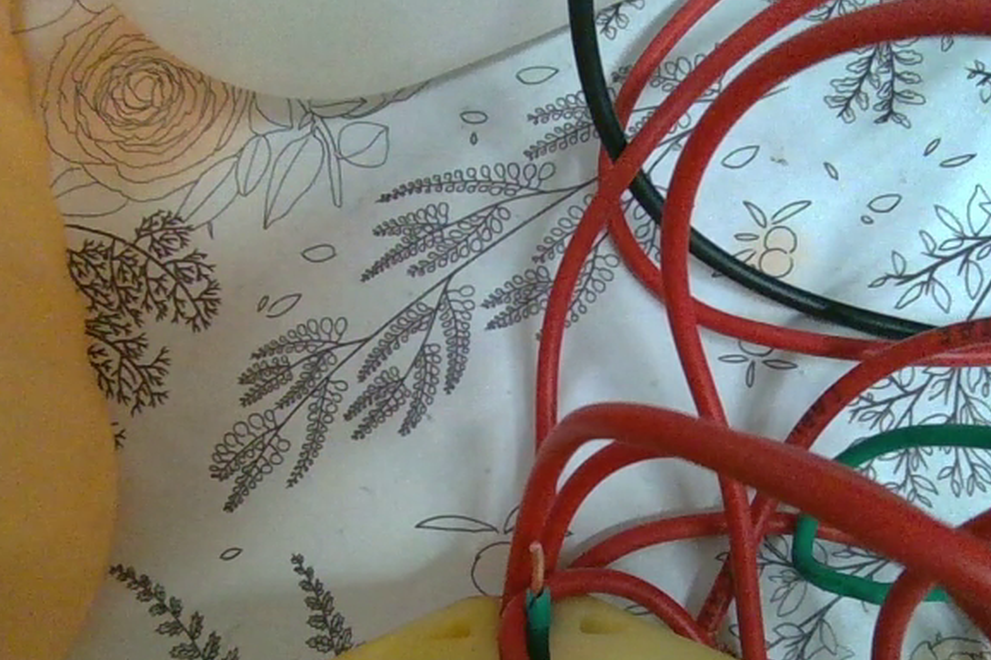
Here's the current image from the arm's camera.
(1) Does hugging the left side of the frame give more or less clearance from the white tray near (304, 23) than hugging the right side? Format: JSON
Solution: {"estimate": "less"}
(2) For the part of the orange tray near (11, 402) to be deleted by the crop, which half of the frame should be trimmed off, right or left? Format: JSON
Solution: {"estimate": "left"}
